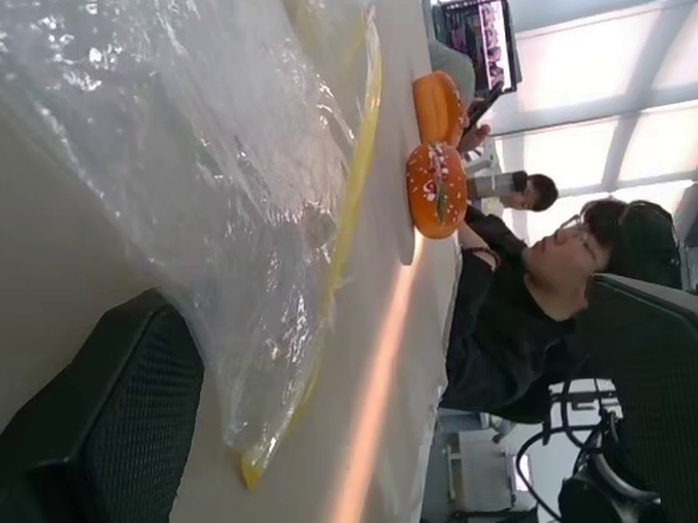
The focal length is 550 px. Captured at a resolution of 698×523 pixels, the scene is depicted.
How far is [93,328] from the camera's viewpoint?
0.079 meters

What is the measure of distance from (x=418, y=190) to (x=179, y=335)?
1.153ft

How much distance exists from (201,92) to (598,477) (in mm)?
441

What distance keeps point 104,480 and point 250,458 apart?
5.3 cm

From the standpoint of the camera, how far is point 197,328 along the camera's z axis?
8.6 cm

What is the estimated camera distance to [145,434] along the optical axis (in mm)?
71

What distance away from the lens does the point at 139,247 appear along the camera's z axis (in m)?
0.083

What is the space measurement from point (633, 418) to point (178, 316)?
0.072 meters

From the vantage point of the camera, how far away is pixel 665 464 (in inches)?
3.01

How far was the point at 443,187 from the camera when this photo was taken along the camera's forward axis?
1.378 ft

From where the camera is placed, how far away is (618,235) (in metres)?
0.917

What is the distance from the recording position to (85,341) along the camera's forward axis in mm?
72

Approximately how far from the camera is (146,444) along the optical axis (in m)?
0.072

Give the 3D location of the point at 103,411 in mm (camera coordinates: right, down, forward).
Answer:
(-28, 17, 62)

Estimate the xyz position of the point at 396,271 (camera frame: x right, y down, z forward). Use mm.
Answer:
(30, 6, 344)

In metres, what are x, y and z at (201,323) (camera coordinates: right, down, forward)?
(-0.023, 0.010, 0.088)

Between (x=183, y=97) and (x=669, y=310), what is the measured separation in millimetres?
81

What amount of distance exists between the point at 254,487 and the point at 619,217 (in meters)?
0.941
